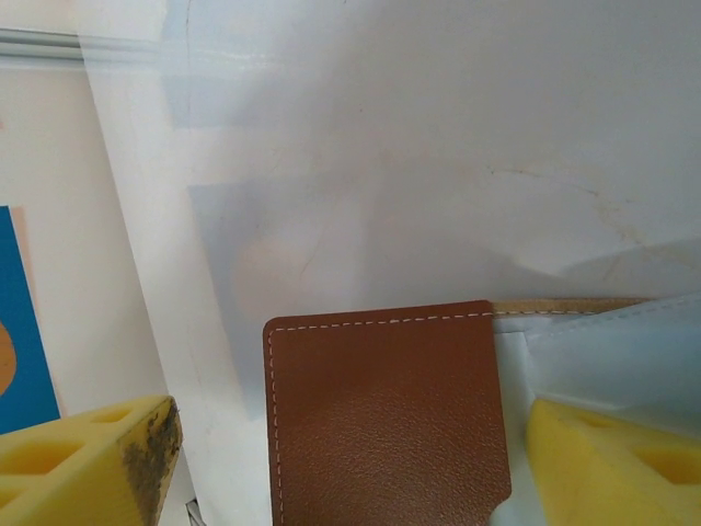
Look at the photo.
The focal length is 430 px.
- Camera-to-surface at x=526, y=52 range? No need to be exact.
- 83 mm
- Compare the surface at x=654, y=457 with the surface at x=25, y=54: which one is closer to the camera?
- The surface at x=654, y=457
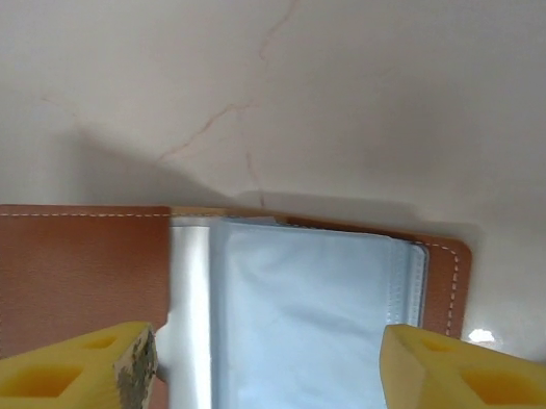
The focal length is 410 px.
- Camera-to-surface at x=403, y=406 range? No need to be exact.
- 83 mm
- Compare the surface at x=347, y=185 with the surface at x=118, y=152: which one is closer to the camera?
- The surface at x=347, y=185
